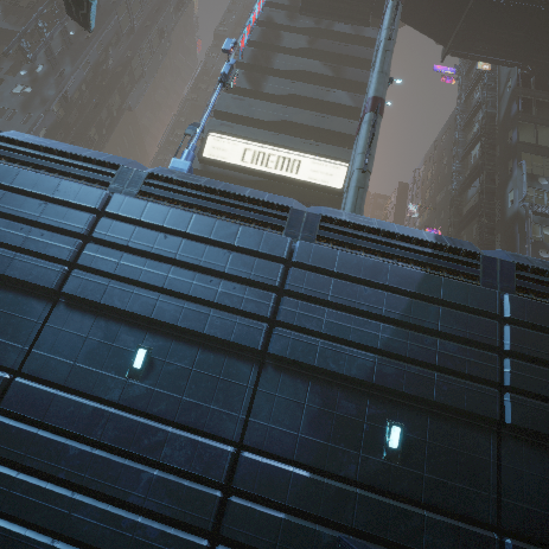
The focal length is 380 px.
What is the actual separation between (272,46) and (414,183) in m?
29.0

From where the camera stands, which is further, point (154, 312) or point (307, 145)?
point (307, 145)

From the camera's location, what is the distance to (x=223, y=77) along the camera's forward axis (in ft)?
53.5

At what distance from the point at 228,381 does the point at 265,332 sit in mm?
1579

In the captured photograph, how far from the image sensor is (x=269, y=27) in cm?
3502

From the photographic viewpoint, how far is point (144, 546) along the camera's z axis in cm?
789

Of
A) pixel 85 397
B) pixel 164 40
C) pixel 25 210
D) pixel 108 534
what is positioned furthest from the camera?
pixel 164 40

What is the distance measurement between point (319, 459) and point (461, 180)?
33.2 meters

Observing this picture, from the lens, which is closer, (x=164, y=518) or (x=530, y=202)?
(x=164, y=518)

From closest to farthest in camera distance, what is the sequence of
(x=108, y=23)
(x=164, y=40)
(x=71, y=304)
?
(x=71, y=304) < (x=108, y=23) < (x=164, y=40)

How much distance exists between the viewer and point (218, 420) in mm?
9302

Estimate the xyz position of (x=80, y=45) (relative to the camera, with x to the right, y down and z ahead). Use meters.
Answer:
(-19.06, -22.34, 35.12)

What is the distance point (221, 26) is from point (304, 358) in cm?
8359

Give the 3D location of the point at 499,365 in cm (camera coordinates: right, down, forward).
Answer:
(577, 236, 1049)

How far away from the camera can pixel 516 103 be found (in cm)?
3135

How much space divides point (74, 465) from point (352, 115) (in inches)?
1214

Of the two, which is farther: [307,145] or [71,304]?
[307,145]

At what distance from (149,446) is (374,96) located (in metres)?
17.4

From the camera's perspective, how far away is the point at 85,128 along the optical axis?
38.5 m

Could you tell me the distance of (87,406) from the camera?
8.90 metres

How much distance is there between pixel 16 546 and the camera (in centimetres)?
761

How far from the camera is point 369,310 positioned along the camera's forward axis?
10.7 meters

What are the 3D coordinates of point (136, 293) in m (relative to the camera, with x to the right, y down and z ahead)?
(-3.87, 0.53, 10.24)
